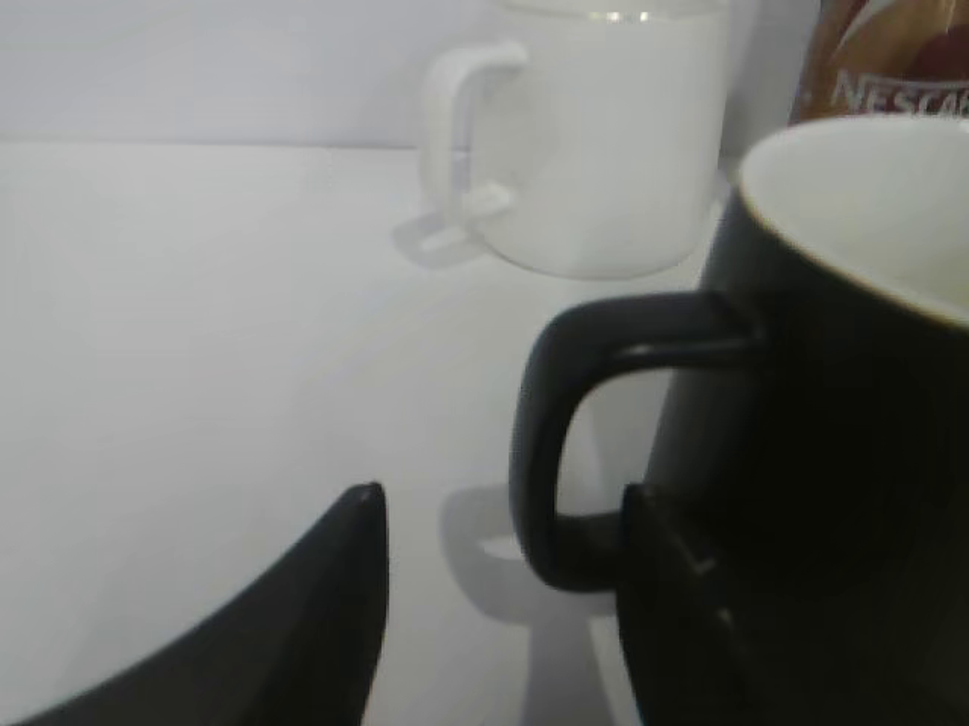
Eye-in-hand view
The camera is separated from the cup near 597,109 by 228 millimeters.
Lining my fingers up with the cup near 597,109 takes a sideways move of 31 millimeters right.
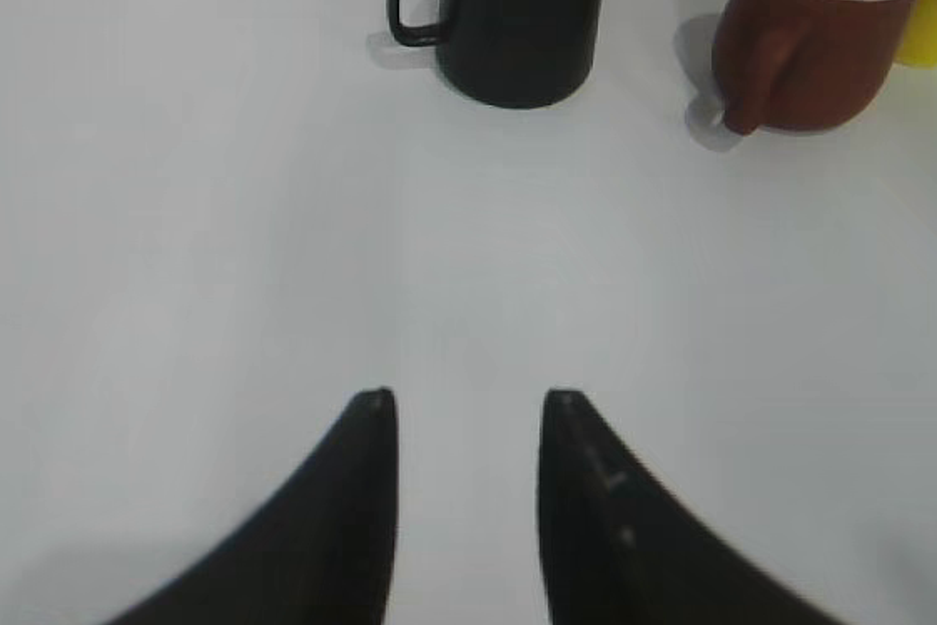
The camera is separated from the cup near 513,35 by 409 millimeters.
Lining my fingers up with the cup near 513,35 takes a sideways move of 27 millimeters right.
